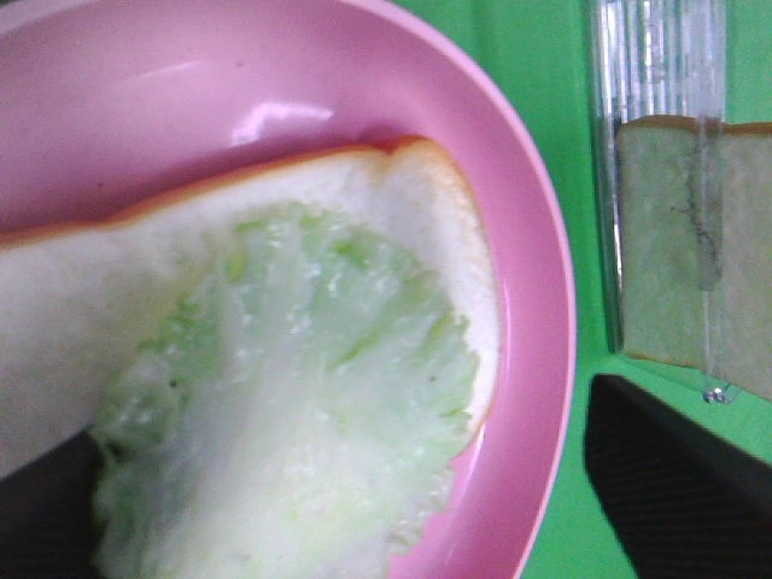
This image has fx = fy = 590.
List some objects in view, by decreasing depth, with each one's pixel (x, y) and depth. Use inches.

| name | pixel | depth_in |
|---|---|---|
| clear plastic container | [683, 88] | 11.5 |
| white bread slice | [664, 319] | 10.2 |
| green lettuce leaf | [298, 413] | 5.6 |
| pink plate | [105, 106] | 4.7 |
| white bread slice | [77, 302] | 4.3 |

